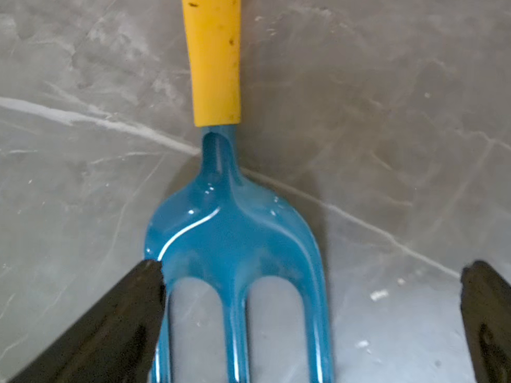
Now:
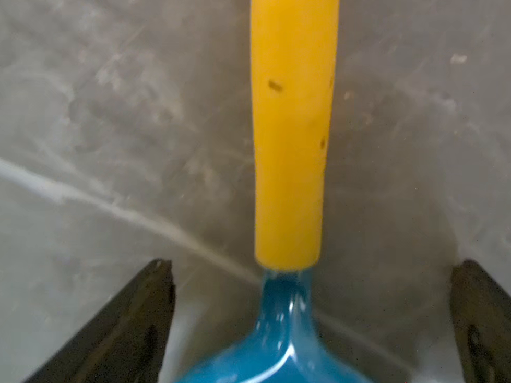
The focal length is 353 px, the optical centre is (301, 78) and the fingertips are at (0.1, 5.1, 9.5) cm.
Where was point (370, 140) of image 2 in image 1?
[275, 46]
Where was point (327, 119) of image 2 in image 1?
[235, 27]
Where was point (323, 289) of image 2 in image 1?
[250, 154]
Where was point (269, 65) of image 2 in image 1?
out of view
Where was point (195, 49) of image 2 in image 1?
[154, 5]
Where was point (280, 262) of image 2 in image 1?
[210, 121]
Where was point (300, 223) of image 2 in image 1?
[222, 94]
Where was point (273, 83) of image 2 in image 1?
[191, 3]
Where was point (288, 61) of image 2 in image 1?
out of view
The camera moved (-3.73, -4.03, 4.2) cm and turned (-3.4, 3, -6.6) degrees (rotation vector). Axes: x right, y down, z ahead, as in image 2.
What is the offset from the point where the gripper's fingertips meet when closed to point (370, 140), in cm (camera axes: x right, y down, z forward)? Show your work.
In image 1: (275, 46)
Lens distortion: small
Corrected for the turn = (275, 46) rotated by (3.4, -3, 6.6) degrees = (261, 21)
Shift in y = 21 - 140 = -119 px
Pixels from centre = 21 - 78 = -57 px
Depth = (focal length * move down - pixels from centre * move ahead) / shift = (353 * (-4.03) - (-57) * 4.2) / (-119) = (-1422.59 - (-239.4)) / (-119) = -1183.19 / (-119) = 9.9 cm
Right of the camera = (x - centre x) * depth / focal length = (370 - 301) * 9.9 / 353 = 1.9 cm
Down from the camera = (y - centre y) * depth / focal length = (140 - 78) * 9.9 / 353 = 1.7 cm
From the fingertips = (right, down, depth) - fingertips = (1.9, 1.7, 9.9) - (0.1, 5.1, 9.5) = (1.8, -3.4, 0.4) cm
Between the fingers? no
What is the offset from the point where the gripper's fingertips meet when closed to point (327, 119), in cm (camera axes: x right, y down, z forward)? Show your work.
In image 1: (235, 27)
Lens distortion: small
Corrected for the turn = (235, 27) rotated by (3.4, -3, 6.6) degrees = (223, -4)
Shift in y = -4 - 119 = -123 px
Pixels from centre = -4 - 78 = -82 px
Depth = (focal length * move down - pixels from centre * move ahead) / shift = (353 * (-4.03) - (-82) * 4.2) / (-123) = (-1422.59 - (-344.4)) / (-123) = -1078.19 / (-123) = 8.8 cm
Right of the camera = (x - centre x) * depth / focal length = (327 - 301) * 8.8 / 353 = 0.6 cm
Down from the camera = (y - centre y) * depth / focal length = (119 - 78) * 8.8 / 353 = 1.0 cm
From the fingertips = (right, down, depth) - fingertips = (0.6, 1.0, 8.8) - (0.1, 5.1, 9.5) = (0.5, -4.1, -0.7) cm
Between the fingers? no
